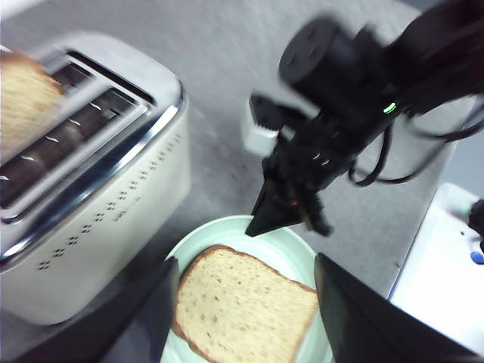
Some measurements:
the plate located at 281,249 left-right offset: right 3.8 centimeters
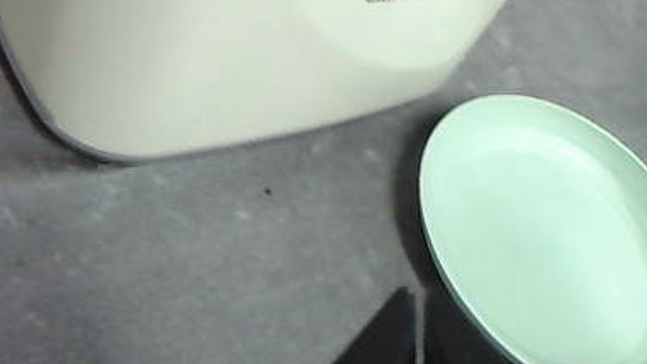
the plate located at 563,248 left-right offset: right 8.7 centimeters
